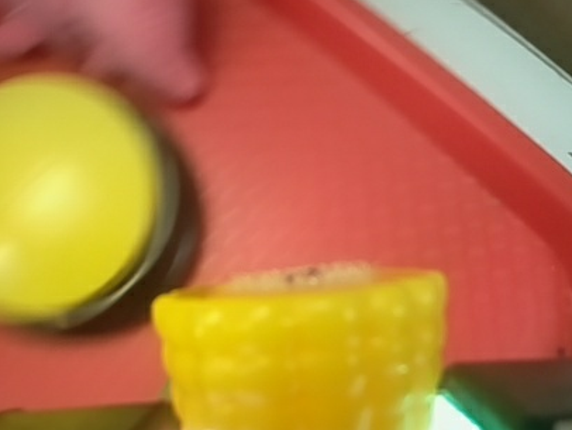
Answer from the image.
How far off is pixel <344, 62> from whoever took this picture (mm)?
about 178mm
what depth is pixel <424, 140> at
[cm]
about 17.4cm
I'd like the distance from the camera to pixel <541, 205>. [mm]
about 156mm
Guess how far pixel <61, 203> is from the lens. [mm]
about 130mm
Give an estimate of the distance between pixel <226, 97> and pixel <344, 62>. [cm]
about 4.6cm
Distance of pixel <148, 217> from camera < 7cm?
no
